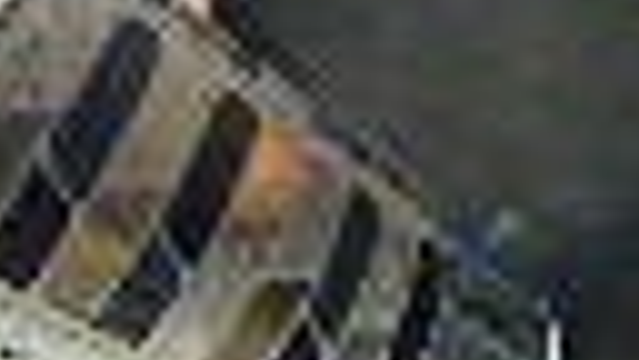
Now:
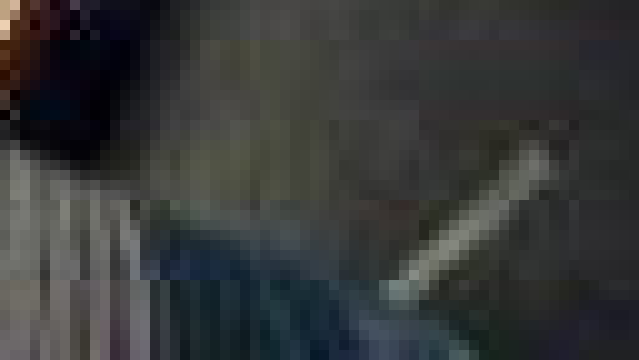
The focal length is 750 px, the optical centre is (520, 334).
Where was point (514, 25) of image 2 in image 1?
[504, 154]
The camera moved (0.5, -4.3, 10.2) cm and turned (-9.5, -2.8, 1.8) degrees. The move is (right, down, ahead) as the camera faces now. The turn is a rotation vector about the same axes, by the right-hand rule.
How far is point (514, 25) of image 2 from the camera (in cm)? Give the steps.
Same point in image 1: (504, 154)
Lens distortion: too large to triangulate
Estimated depth ≈ 10.1 cm
